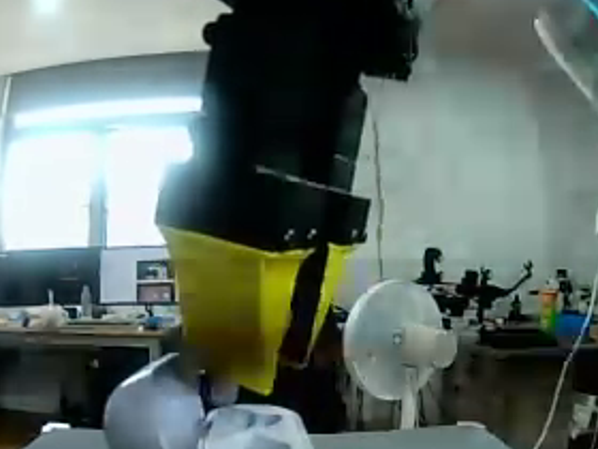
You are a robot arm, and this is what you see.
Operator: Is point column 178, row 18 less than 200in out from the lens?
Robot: Yes.
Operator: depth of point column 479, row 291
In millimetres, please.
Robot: That's 1733mm.
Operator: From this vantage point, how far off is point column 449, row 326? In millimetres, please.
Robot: The camera is 1698mm from point column 449, row 326.
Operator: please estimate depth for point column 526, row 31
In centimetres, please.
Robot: Looks like 272.1cm.
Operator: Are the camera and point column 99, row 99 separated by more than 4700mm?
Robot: No.
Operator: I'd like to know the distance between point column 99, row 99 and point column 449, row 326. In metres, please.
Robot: Around 2.674m, point to point.
